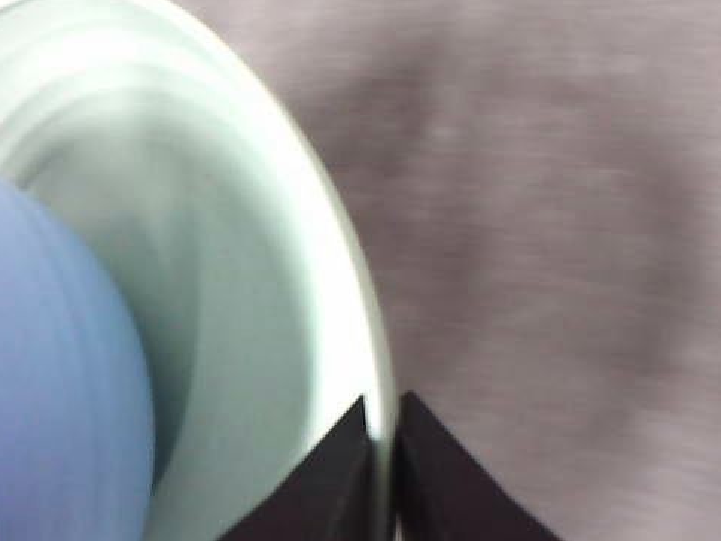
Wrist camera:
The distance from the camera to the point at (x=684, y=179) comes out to 20.9 centimetres.
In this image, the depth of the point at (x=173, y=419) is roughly 15.6 centimetres.
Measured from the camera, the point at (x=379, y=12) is 29.3 centimetres away.
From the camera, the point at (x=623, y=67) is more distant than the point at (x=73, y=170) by 5.7 centimetres.
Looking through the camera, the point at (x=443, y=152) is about 25.7 centimetres away.
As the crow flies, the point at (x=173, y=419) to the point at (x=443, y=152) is 14.9 centimetres.
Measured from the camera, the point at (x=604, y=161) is 22.3 centimetres away.
